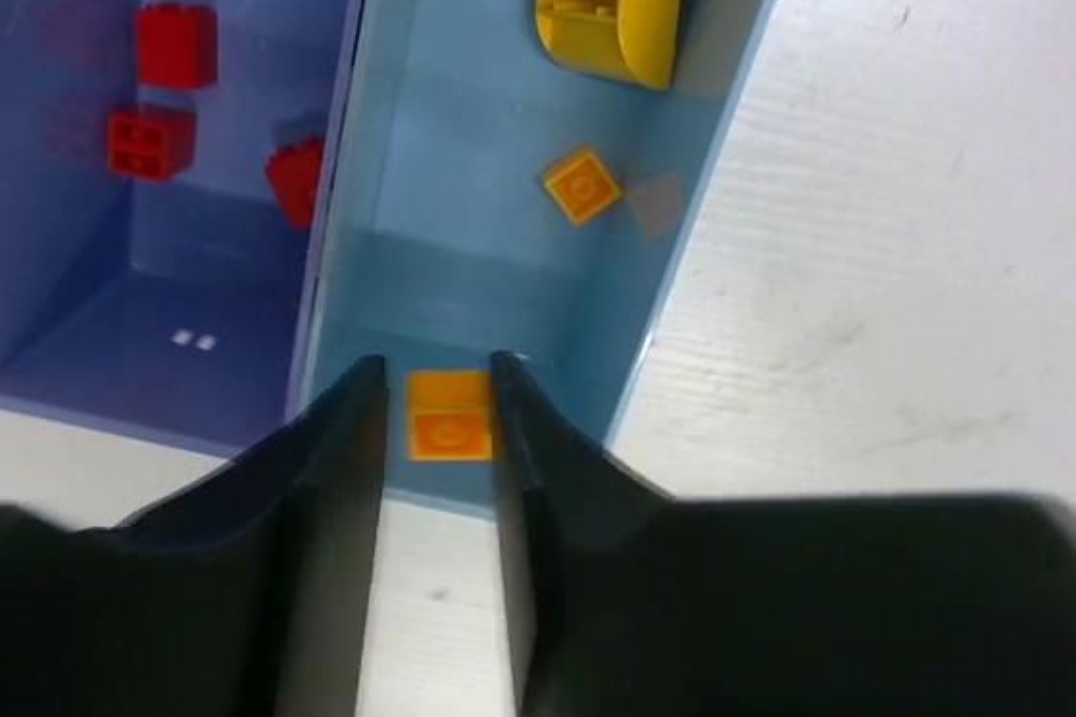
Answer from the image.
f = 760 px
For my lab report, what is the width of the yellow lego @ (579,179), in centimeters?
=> I'd put it at 1.6cm.
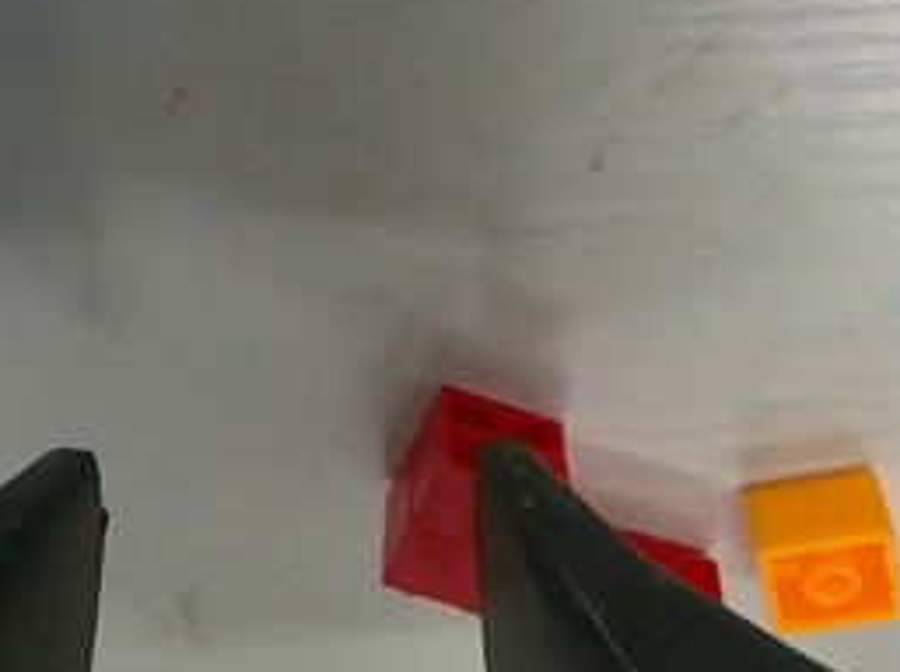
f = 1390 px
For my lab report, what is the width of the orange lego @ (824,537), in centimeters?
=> I'd put it at 1.6cm.
